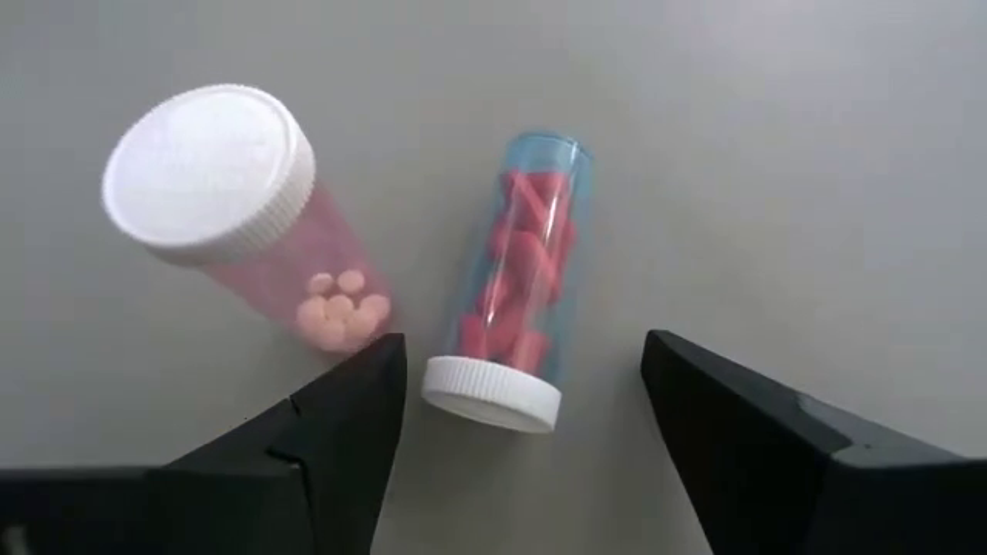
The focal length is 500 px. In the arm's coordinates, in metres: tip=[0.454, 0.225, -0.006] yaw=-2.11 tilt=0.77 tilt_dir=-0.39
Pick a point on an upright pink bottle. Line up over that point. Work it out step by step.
Upright pink bottle: at (236, 202)
Where the gripper would land: (540, 361)
Error right in the picture ≈ -0.032 m
Error up in the picture ≈ 0.005 m
Picture right, in the arm's axes = (cos(yaw), sin(yaw)) = (cos(-2.11), sin(-2.11)) = (-0.513, -0.858)
Picture up, in the arm's axes = (-sin(yaw), cos(yaw)) = (0.858, -0.513)
Move = error right × picture right + error up × picture up = -0.032 × (-0.513, -0.858) + 0.005 × (0.858, -0.513) = (0.021, 0.025) m
New position = tip + move = (0.454, 0.225) + (0.021, 0.025) = (0.475, 0.250) m
Length of the move = √(0.021² + 0.025²) = 0.033 m
Lined up before moving (within 0.02 m)? 0.033 ≥ 0.02, so no
